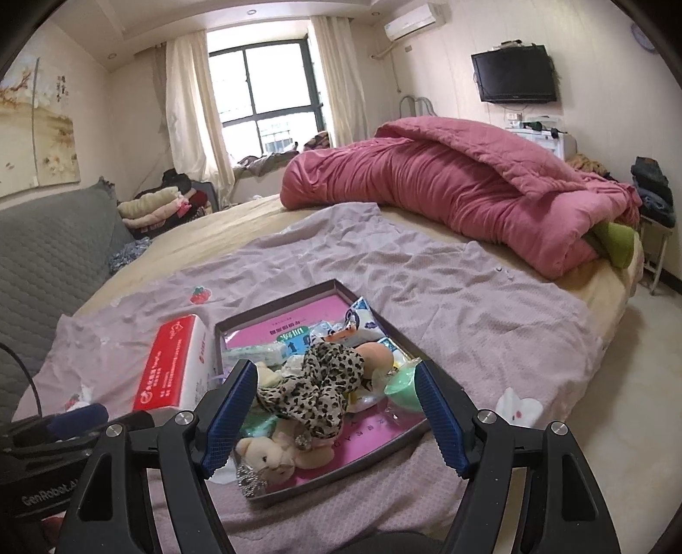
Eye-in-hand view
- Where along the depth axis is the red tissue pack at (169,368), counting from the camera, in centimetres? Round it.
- 24 cm.
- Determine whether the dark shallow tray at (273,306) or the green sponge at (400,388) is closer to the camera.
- The green sponge.
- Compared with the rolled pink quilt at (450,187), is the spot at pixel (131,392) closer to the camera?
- Yes.
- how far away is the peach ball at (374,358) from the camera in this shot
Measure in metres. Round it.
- 0.25 m.
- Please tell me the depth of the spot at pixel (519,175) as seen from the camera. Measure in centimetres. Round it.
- 40 cm.
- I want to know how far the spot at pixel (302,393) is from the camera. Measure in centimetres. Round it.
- 20 cm.
